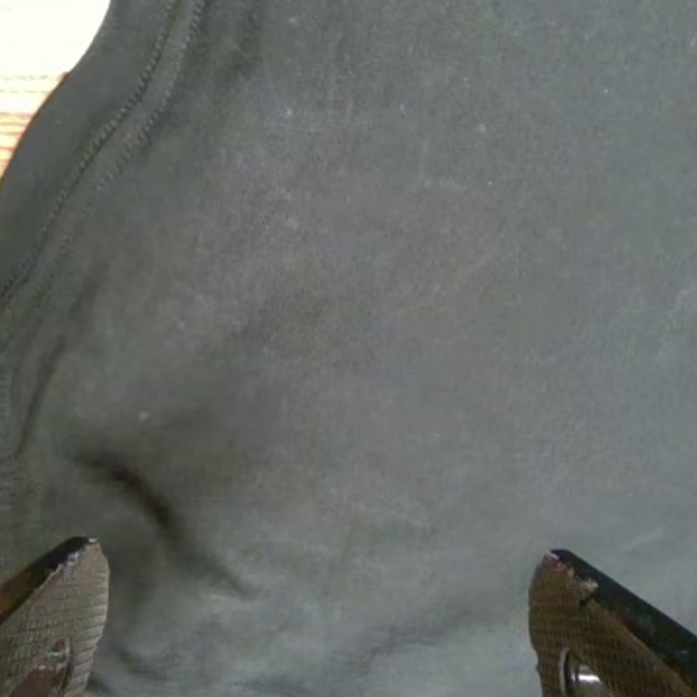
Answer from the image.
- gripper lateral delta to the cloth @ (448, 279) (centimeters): right 4.5
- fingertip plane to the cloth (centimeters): 14.3
